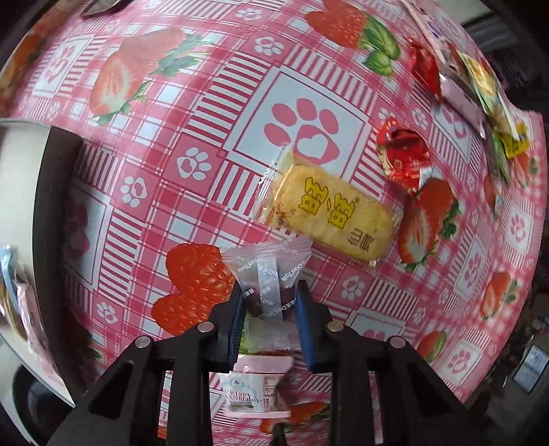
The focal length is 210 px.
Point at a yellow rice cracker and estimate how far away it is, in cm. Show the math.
Location: (327, 209)
Endpoints: (319, 242), (343, 180)
Apparent size = √((343 − 319)² + (242 − 180)²) = 66 px
Real size ≈ 3.6 cm
Distance from the camera = focal length × real size / apparent size = 210 × 3.6 / 66 = 11.5 cm
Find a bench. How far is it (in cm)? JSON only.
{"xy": [219, 112], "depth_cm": 10.2}
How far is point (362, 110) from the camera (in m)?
0.11
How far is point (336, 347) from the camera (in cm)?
6.7
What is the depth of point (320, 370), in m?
0.06
